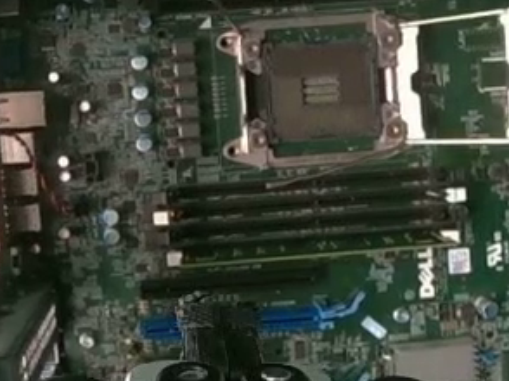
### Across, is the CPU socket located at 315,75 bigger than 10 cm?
No.

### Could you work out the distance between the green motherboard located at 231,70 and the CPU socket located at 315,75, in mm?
Roughly 44 mm in a straight line.

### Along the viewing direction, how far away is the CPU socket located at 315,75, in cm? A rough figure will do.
35 cm or so.

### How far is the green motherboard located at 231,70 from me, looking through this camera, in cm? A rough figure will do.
Roughly 35 cm.

